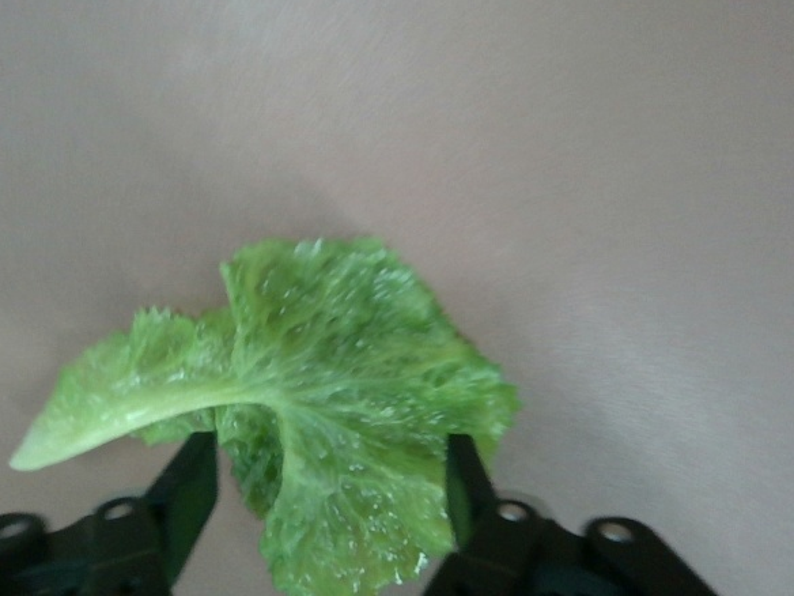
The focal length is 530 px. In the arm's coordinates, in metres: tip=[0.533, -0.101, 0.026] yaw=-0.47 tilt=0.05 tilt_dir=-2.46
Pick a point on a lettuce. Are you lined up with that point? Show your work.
Lettuce: pixel (333, 378)
Where the gripper would land: (334, 449)
Error right in the picture ~ -0.001 m
Error up in the picture ~ 0.023 m
Picture right, in the arm's axes = (cos(yaw), sin(yaw)) = (cos(-0.47), sin(-0.47)) = (0.892, -0.453)
Picture up, in the arm's axes = (-sin(yaw), cos(yaw)) = (0.453, 0.892)
Move = error right * picture right + error up * picture up = -0.001 * (0.892, -0.453) + 0.023 * (0.453, 0.892) = (0.010, 0.021) m
Goal = tip + move = (0.533, -0.101) + (0.010, 0.021) = (0.543, -0.080) m
Distance to move = sqrt(0.010**2 + 0.021**2) = 0.023 m
Lined up (within 0.02 m)? 0.023 >= 0.02, so no
